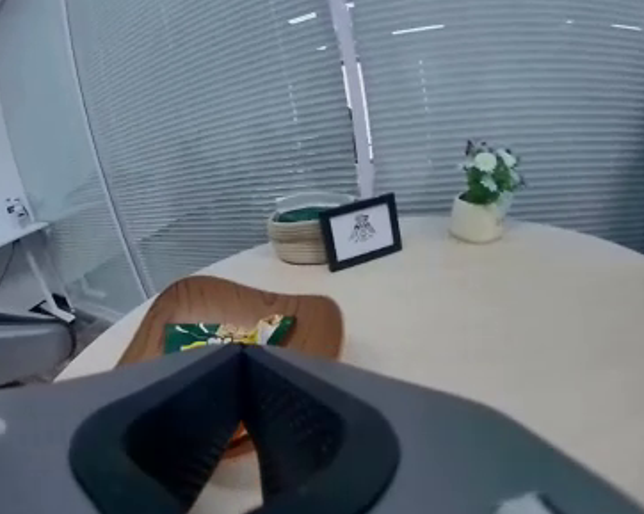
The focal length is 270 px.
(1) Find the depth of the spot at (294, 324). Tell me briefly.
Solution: The distance from the camera to the spot at (294, 324) is 31.4 centimeters.
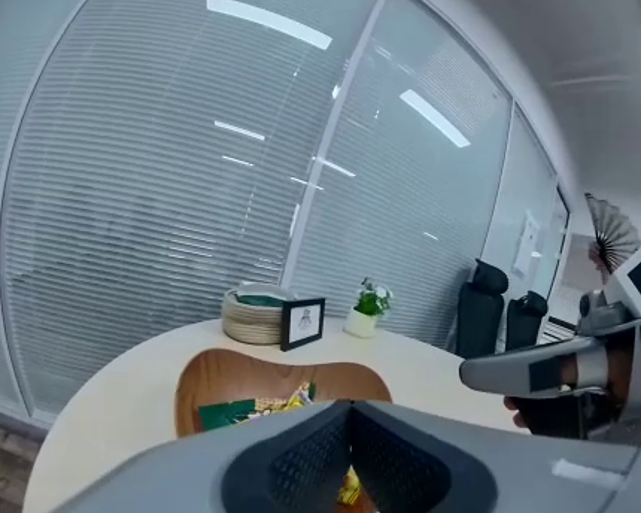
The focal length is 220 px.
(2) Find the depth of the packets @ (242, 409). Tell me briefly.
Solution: The distance from the camera to the packets @ (242, 409) is 22.2 centimeters.
